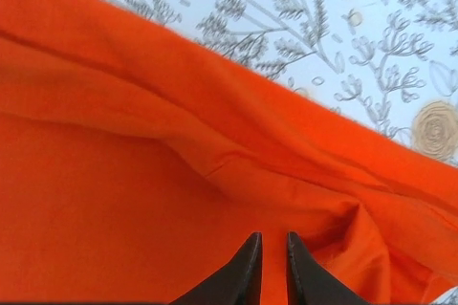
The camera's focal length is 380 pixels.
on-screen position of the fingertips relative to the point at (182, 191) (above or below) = below
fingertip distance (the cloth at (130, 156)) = 0.093 m
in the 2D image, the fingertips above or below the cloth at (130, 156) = below
